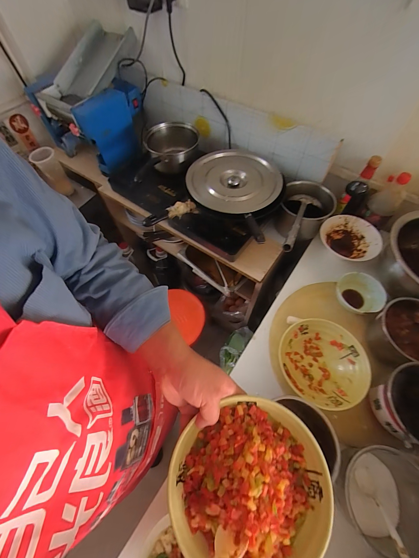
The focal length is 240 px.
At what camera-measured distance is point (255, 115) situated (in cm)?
72.9

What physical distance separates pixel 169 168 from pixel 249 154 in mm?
267

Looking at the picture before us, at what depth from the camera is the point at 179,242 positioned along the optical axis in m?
0.93

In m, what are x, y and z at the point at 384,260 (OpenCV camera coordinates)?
(0.470, -0.050, 0.644)

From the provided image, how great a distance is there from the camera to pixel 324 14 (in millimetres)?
455

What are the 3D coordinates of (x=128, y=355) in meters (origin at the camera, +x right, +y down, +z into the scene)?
(-0.125, 0.117, 0.368)

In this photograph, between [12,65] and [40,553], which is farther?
[12,65]

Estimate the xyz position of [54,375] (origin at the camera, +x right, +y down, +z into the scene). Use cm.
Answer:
(-12.9, 8.0, 19.9)

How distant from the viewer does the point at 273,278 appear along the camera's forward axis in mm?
959

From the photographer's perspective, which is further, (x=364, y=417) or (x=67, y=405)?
(x=364, y=417)

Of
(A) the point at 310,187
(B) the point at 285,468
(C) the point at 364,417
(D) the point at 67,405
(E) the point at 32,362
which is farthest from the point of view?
(A) the point at 310,187

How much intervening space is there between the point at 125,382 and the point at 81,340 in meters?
0.12

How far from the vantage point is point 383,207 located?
0.69m

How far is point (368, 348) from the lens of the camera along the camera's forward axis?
0.59 m

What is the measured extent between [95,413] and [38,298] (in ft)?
0.42

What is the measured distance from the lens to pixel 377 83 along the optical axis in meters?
0.70

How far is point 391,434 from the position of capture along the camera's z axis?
501 mm

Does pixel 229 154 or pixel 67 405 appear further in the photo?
pixel 229 154

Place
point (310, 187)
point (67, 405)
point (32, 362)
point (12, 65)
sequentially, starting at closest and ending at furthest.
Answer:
point (32, 362) < point (67, 405) < point (310, 187) < point (12, 65)

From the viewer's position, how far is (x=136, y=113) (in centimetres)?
91.0

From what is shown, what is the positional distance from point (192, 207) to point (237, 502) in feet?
2.00

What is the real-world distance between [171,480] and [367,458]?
0.45 metres

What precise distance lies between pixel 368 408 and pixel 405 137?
0.68 metres
